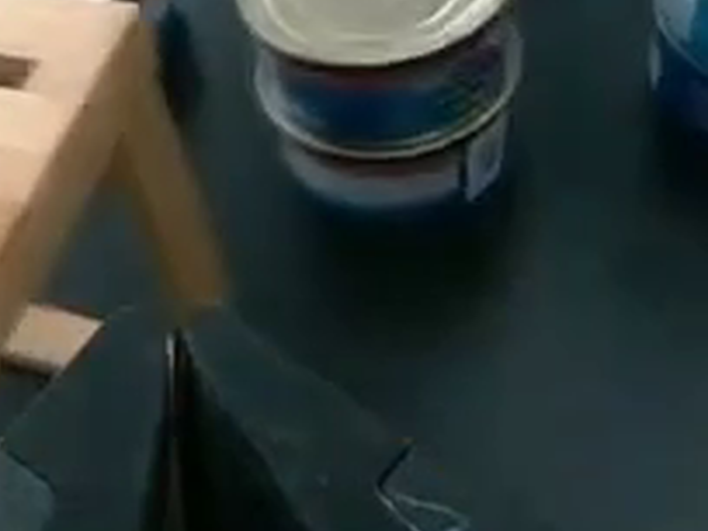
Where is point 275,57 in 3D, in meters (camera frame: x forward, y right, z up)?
(0.347, -0.024, 0.064)

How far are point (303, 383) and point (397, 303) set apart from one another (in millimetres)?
297

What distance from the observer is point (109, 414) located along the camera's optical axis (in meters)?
0.08

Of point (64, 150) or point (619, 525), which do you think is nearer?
point (64, 150)

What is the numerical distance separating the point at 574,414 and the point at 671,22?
131 millimetres

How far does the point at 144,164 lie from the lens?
25.4cm

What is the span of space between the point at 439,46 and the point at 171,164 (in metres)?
0.10

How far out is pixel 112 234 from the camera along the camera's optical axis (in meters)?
0.41

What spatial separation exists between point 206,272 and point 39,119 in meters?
0.10

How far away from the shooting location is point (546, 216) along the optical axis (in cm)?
39.9

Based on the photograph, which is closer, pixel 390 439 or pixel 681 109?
pixel 390 439

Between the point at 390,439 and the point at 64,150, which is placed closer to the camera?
the point at 390,439

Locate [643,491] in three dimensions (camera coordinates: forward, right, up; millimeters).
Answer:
(346, 76, -61)

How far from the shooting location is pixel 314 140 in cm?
37.1

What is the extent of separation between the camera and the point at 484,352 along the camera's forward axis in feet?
1.23

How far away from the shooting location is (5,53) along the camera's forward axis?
23.2 cm

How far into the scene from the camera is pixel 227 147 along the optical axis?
430 millimetres

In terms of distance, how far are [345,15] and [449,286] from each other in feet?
0.32

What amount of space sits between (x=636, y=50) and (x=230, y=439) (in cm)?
38.2

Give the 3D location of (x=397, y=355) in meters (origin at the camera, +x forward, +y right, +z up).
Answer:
(0.375, 0.011, -0.028)

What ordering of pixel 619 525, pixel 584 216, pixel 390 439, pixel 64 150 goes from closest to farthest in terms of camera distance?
pixel 390 439 < pixel 64 150 < pixel 619 525 < pixel 584 216

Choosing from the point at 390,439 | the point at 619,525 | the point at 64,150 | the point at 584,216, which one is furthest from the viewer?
the point at 584,216

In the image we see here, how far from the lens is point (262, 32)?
346 millimetres
